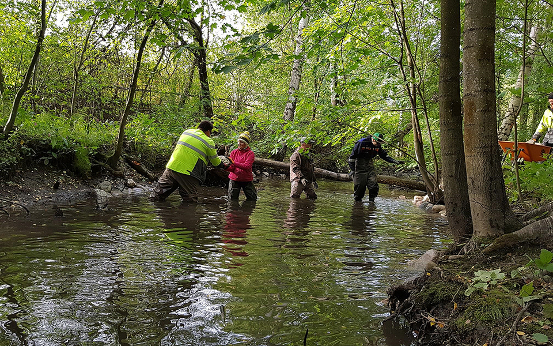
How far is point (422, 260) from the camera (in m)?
4.129
